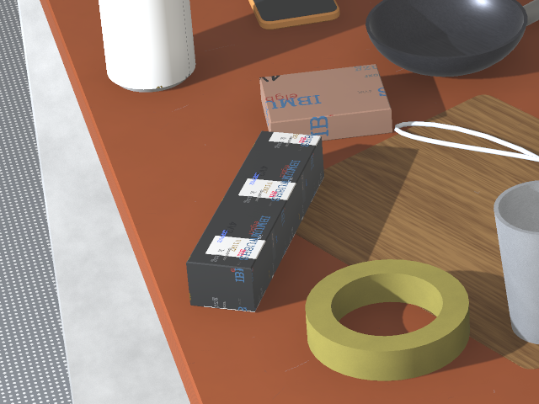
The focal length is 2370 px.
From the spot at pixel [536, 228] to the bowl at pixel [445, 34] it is 1.3ft.
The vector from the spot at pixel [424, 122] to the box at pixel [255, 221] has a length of 0.8ft.
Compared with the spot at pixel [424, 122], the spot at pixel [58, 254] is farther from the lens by 1.8ft.
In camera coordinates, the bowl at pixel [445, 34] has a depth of 6.5ft.
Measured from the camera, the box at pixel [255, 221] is 5.5ft away.
